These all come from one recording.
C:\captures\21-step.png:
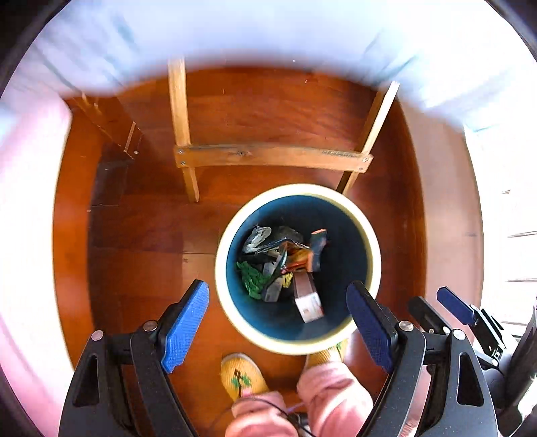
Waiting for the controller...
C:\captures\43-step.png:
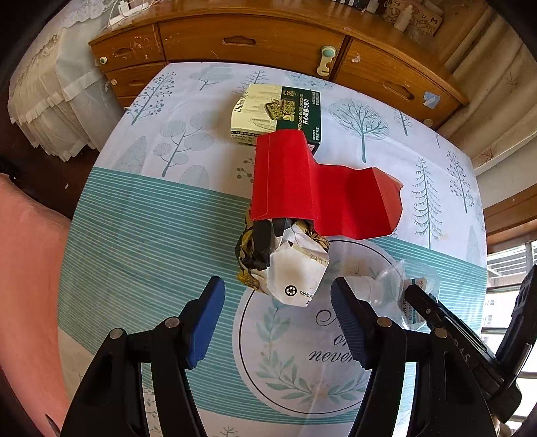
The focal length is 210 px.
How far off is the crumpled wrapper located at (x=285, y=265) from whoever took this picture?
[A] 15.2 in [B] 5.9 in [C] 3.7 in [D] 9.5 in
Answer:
[B]
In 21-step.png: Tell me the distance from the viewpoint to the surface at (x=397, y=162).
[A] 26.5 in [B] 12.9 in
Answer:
[A]
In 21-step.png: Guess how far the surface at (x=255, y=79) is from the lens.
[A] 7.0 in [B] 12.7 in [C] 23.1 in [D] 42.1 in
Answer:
[C]
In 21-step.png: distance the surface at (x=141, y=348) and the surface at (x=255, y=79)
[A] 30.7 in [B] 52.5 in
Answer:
[A]
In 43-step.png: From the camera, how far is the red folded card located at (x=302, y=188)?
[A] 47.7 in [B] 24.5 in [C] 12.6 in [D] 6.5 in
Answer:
[D]
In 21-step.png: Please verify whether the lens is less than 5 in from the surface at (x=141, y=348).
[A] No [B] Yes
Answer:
[B]
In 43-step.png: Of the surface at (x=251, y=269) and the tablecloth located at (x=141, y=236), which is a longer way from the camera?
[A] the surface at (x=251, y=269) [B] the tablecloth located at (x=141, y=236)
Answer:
[B]
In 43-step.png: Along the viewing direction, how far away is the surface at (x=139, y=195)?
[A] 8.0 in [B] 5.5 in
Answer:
[A]
